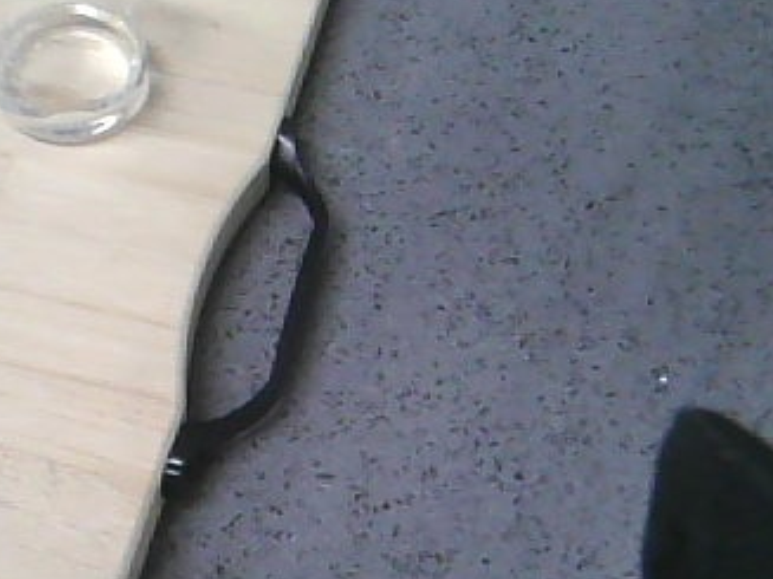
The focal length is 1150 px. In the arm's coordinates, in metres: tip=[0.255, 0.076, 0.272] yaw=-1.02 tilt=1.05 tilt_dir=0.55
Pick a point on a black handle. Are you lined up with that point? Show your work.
Black handle: at (204, 440)
Where the gripper would land if lowered straight down: below the picture
Error right in the picture ≈ -0.017 m
Error up in the picture ≈ 0.077 m
Picture right, in the arm's axes = (cos(yaw), sin(yaw)) = (cos(-1.02), sin(-1.02)) = (0.523, -0.852)
Picture up, in the arm's axes = (-sin(yaw), cos(yaw)) = (0.852, 0.523)
Move = error right × picture right + error up × picture up = -0.017 × (0.523, -0.852) + 0.077 × (0.852, 0.523) = (0.057, 0.055) m
Goal = tip + move = (0.255, 0.076) + (0.057, 0.055) = (0.312, 0.131) m
Distance to move = √(0.057² + 0.055²) = 0.079 m
Lined up (within 0.02 m)? 0.079 ≥ 0.02, so no
